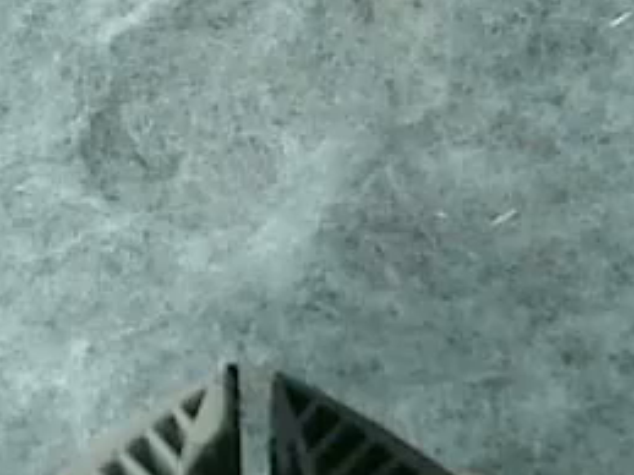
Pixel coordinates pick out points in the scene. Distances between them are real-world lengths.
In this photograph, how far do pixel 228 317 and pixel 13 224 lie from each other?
0.106ft

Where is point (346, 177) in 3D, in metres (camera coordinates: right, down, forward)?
(0.004, -0.008, 0.145)

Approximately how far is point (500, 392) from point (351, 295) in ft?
0.074

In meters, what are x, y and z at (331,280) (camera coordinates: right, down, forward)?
(0.002, 0.006, 0.142)

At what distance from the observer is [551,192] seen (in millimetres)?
140

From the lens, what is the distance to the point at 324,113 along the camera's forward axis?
0.147 m

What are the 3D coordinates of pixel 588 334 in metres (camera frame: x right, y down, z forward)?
(0.034, 0.012, 0.135)

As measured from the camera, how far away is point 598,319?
136 millimetres

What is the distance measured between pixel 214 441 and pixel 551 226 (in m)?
0.052

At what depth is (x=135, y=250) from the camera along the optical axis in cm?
14.7

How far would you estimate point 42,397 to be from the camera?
0.144m

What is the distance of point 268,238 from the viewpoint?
14.5cm

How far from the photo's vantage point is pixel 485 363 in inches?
5.38

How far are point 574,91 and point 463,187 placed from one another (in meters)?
0.019

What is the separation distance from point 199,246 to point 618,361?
56 mm

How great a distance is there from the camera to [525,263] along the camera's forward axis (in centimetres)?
13.9

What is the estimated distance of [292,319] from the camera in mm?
142

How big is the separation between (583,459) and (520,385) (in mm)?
12
